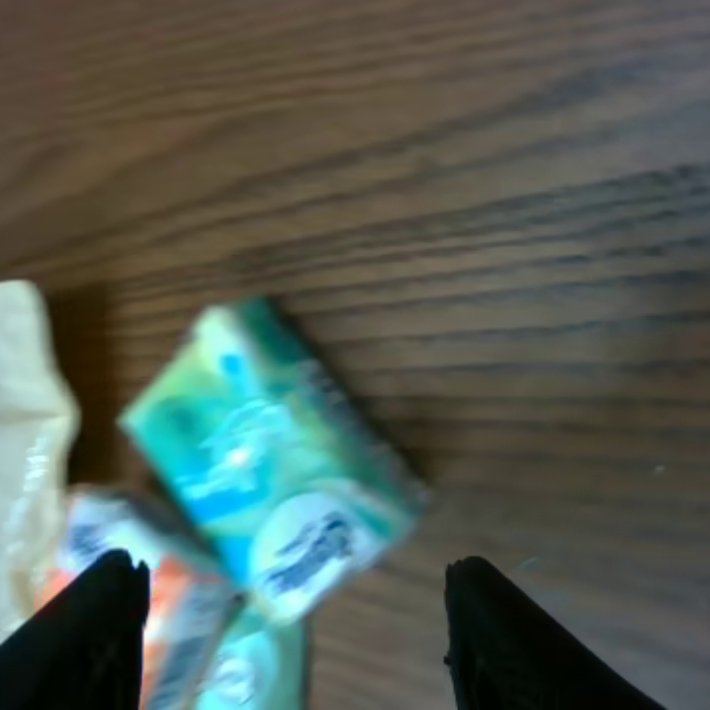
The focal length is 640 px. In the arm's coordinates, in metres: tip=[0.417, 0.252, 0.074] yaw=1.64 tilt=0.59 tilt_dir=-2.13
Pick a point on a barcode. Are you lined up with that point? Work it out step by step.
Barcode: pixel (184, 659)
Where the gripper would land: (462, 461)
Error right in the image ≈ -0.064 m
Error up in the image ≈ -0.055 m
Image right, in the arm's axes = (cos(yaw), sin(yaw)) = (cos(1.64), sin(1.64)) = (-0.069, 0.998)
Image up, in the arm's axes = (-sin(yaw), cos(yaw)) = (-0.998, -0.069)
Move = error right × image right + error up × image up = -0.064 × (-0.069, 0.998) + (-0.055) × (-0.998, -0.069) = (0.059, -0.060) m
Target = tip + move = (0.417, 0.252) + (0.059, -0.060) = (0.476, 0.192) m
Length of the move = √(0.059² + (-0.060)²) = 0.084 m
Lined up (within 0.02 m)? 0.084 ≥ 0.02, so no
